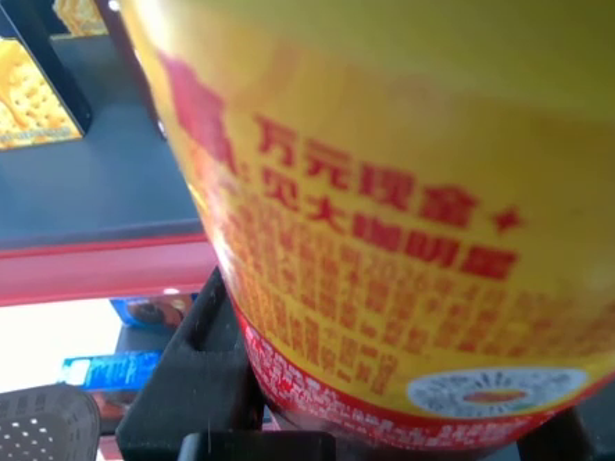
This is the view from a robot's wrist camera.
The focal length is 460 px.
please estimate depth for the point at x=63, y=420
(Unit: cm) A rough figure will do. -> 28 cm.
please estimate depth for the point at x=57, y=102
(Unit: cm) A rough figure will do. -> 33 cm.
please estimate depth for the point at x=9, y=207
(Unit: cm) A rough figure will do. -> 32 cm.
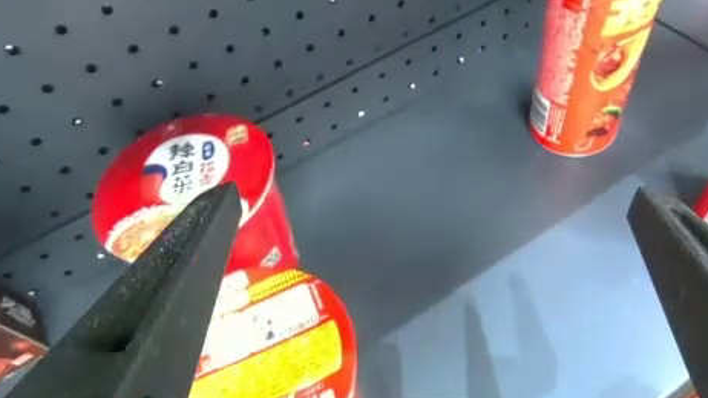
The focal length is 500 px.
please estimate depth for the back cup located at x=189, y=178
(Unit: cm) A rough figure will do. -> 28 cm.
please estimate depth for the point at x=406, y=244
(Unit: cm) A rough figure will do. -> 35 cm.
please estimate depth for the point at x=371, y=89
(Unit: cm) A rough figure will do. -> 40 cm.
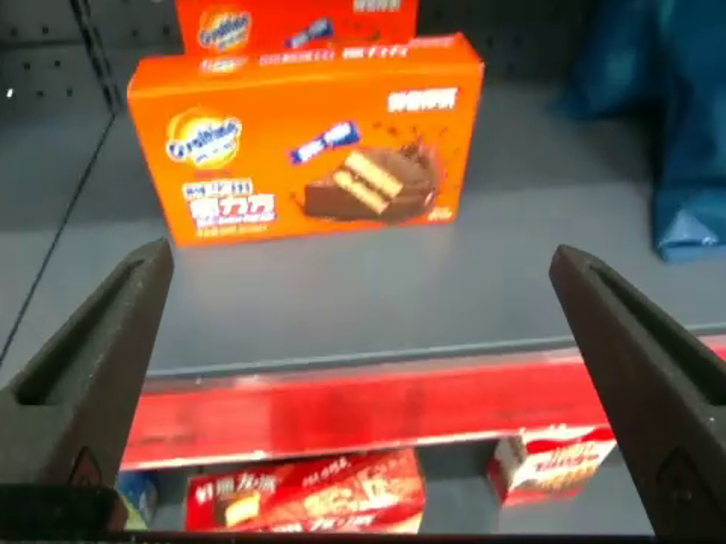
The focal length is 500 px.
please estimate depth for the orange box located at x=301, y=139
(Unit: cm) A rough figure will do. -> 26 cm.
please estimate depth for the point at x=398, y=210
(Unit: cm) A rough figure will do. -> 31 cm.
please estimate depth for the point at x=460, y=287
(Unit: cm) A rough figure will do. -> 28 cm.
